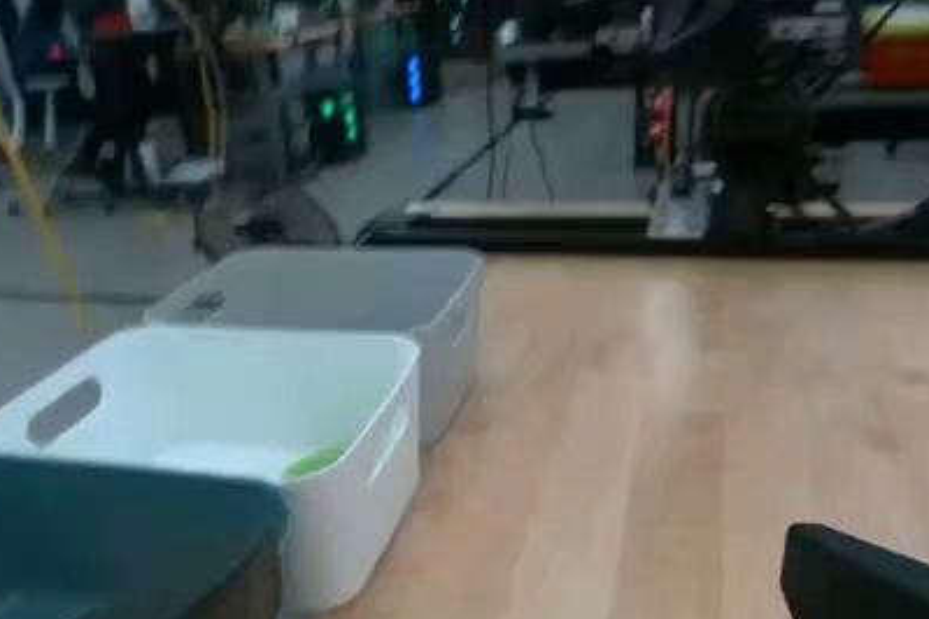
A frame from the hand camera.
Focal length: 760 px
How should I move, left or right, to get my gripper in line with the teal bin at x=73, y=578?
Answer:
left
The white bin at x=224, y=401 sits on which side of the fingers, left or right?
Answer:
left
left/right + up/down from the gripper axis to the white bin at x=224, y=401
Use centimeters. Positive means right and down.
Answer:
-15.0, 8.9
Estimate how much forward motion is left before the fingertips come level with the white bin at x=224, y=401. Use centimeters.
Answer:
33.4
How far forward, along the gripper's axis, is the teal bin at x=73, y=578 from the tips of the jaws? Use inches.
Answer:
8.2
